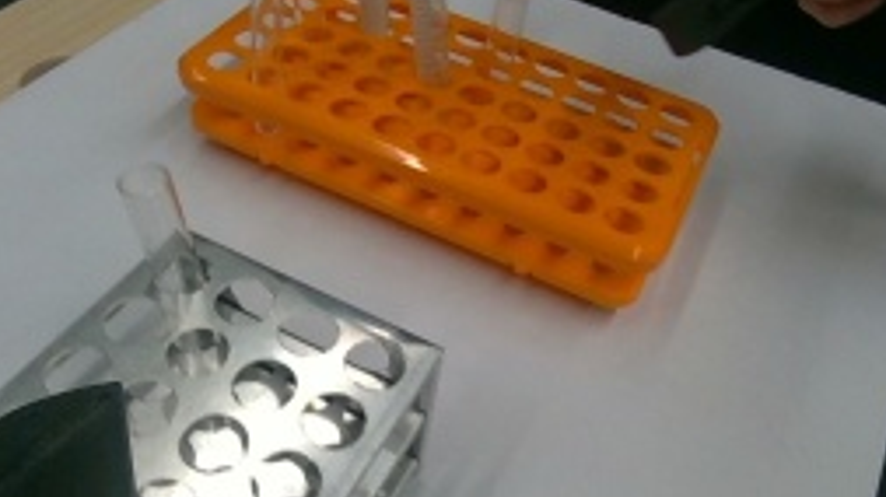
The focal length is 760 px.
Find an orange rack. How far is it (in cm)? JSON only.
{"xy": [534, 159], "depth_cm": 35.3}
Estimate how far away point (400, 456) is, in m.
0.26
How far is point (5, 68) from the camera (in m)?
0.45
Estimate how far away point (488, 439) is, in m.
0.31
